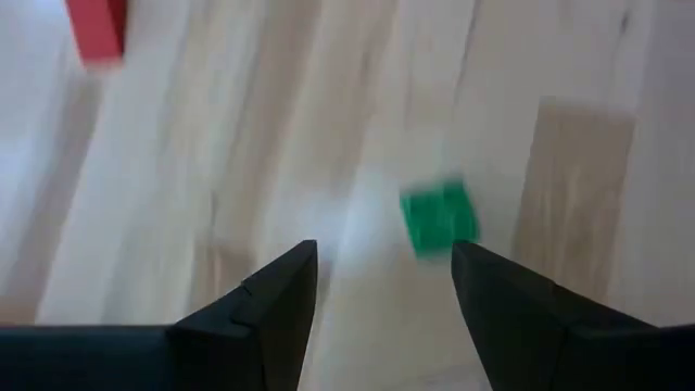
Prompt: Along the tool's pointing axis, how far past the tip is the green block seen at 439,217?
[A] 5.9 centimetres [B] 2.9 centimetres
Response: [A] 5.9 centimetres

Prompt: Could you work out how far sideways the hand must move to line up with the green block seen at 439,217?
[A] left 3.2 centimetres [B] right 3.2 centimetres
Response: [B] right 3.2 centimetres

